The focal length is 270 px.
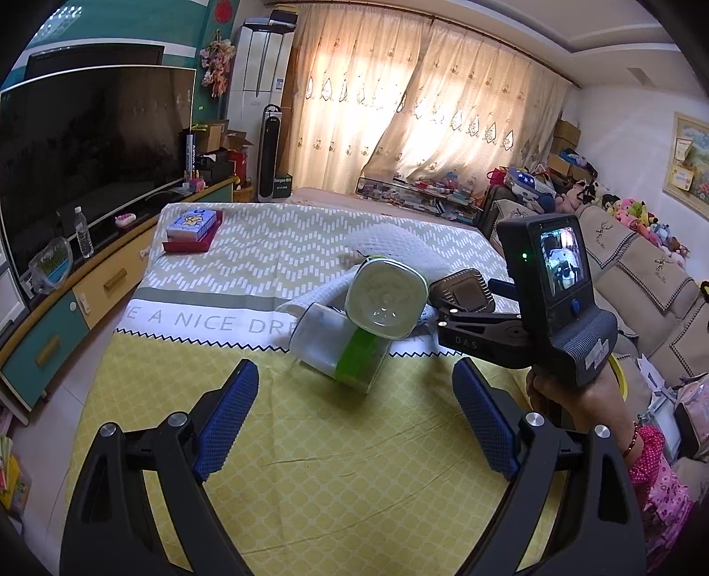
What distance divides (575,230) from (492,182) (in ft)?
9.176

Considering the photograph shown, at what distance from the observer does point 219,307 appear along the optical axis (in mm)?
262

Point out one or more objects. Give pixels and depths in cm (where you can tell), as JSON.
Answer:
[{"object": "clear cup", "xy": [336, 349]}, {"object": "TV", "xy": [89, 146]}, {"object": "cloth-covered table", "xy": [309, 465], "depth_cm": 15.9}, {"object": "sofa", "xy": [642, 283]}, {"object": "red tray", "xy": [190, 247], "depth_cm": 32.3}]

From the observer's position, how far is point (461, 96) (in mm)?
2083

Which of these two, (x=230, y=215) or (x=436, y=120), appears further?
(x=436, y=120)

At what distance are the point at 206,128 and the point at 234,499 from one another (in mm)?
2103

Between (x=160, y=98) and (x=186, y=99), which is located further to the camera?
(x=186, y=99)

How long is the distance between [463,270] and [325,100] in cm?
279.7

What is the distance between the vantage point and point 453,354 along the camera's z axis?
0.895 feet

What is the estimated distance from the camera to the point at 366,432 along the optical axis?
188mm

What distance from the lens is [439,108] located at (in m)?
2.216

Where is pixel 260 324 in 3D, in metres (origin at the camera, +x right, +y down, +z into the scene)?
(-0.090, 0.031, 0.257)

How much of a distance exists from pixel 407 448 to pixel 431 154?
116.01 inches

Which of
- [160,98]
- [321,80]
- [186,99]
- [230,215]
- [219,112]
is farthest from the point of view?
[321,80]

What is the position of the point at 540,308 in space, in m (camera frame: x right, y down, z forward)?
(0.121, 0.010, 0.144)

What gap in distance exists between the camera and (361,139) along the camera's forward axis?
8.242ft

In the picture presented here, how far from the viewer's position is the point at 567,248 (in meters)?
0.149

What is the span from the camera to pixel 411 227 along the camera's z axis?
19.30 inches
